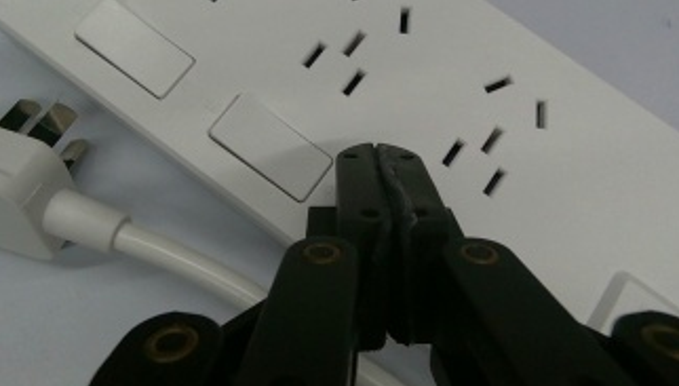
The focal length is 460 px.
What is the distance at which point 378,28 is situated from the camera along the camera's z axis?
0.121 m

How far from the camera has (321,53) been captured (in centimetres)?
12.0

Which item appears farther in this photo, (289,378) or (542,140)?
(542,140)

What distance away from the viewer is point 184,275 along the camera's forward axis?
0.113 m

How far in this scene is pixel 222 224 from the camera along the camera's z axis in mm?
133

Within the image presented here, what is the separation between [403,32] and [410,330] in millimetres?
80

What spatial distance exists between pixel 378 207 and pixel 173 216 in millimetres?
75

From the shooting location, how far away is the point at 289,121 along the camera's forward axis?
11.5 cm

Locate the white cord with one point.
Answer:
(182, 254)

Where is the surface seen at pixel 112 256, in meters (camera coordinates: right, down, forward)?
(-0.064, 0.018, 0.129)

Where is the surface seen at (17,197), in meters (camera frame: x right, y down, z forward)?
(-0.070, 0.001, 0.100)

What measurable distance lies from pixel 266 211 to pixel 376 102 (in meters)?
0.039

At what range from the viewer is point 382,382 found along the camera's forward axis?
11.4 centimetres

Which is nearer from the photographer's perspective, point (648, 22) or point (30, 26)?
point (30, 26)

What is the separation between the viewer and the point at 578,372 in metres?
0.053

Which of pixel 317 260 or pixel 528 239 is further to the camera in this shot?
pixel 528 239

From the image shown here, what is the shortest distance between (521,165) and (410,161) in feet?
0.133

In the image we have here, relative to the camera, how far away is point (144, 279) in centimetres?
12.9

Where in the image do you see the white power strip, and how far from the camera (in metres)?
(445, 66), 0.120 metres
